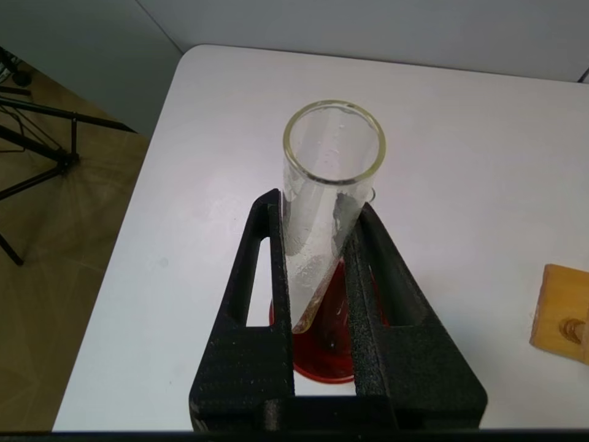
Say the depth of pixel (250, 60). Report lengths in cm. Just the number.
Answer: 43.1
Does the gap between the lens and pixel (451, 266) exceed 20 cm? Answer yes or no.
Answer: Yes.
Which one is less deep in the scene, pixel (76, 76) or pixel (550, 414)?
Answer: pixel (550, 414)
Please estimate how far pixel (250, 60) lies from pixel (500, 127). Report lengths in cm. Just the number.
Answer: 26.0
